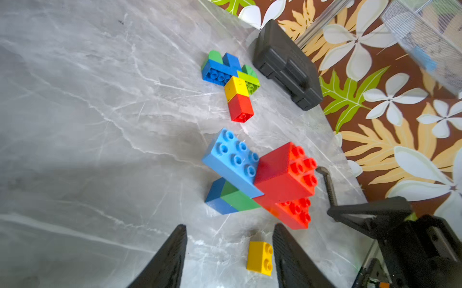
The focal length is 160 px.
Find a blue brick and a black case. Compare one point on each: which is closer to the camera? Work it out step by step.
Blue brick: pixel (228, 156), depth: about 14.2 cm
Black case: pixel (281, 61), depth: about 41.5 cm
Depths: 14.2 < 41.5
Answer: blue brick
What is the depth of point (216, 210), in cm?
21.9
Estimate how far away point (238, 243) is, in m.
0.220
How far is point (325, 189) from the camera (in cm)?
41.2
